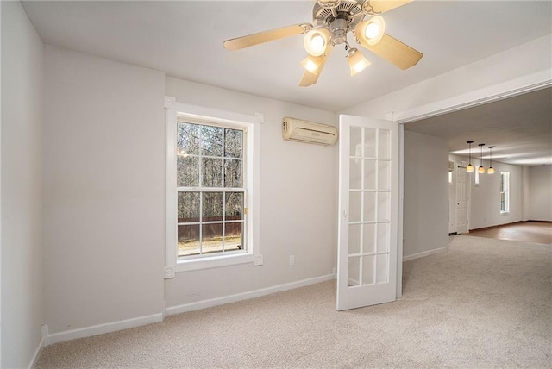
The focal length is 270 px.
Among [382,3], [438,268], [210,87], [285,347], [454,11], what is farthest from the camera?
[438,268]

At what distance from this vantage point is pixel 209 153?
3111 mm

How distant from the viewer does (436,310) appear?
2.80 metres

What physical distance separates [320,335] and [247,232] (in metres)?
1.42

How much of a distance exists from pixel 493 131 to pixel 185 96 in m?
5.63

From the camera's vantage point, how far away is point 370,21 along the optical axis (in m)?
1.31

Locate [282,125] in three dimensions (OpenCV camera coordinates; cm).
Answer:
(8, -77, 347)

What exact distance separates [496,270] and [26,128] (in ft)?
19.7

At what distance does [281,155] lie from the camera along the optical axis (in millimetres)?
3461

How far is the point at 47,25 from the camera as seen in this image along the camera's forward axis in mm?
1908

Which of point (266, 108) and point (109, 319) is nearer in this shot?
point (109, 319)

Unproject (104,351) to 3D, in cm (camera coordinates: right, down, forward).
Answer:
(-134, 131, 209)

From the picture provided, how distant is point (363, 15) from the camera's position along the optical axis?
138 centimetres

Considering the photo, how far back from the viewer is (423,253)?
5324mm

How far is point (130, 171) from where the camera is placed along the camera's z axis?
249 cm

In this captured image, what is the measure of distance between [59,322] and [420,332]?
3069 mm

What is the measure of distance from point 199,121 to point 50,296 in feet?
6.82

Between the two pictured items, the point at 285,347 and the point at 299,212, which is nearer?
the point at 285,347

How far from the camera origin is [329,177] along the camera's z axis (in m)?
3.91

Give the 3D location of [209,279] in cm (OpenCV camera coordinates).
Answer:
(-73, 105, 294)

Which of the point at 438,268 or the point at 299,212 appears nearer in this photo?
the point at 299,212

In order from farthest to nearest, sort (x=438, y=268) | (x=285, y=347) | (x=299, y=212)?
(x=438, y=268)
(x=299, y=212)
(x=285, y=347)

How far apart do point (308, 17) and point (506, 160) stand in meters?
11.0
